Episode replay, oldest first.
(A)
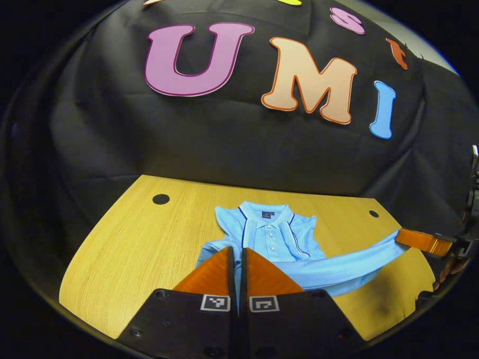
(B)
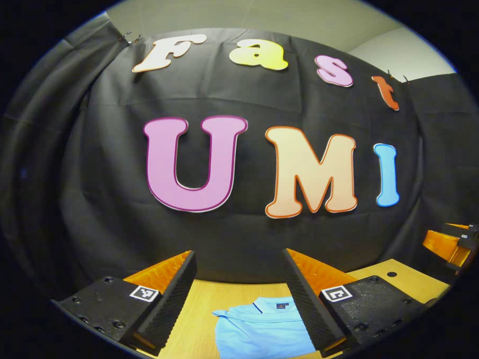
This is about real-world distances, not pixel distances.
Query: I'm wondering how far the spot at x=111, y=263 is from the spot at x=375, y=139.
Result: 44.7 inches
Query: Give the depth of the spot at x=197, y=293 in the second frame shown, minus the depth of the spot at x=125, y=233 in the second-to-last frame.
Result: 3.8 inches
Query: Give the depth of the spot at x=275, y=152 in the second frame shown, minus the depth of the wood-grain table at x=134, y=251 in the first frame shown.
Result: 7.2 inches
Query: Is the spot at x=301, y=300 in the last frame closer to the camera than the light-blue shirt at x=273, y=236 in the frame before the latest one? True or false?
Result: true
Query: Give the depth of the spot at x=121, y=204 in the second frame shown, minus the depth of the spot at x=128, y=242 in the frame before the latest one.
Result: 5.6 inches
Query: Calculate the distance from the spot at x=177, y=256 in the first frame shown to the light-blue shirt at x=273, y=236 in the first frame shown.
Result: 9.3 inches
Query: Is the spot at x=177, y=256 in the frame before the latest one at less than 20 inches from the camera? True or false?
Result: true
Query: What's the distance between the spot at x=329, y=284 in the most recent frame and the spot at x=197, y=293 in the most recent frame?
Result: 20.6 inches
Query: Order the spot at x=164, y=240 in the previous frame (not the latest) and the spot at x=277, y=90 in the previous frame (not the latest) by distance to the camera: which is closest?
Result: the spot at x=164, y=240 in the previous frame (not the latest)
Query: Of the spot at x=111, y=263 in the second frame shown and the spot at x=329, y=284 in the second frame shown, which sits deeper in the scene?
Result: the spot at x=111, y=263 in the second frame shown
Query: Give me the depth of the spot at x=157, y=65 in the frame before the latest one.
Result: 13.3 inches
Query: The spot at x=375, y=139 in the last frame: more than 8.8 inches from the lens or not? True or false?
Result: true
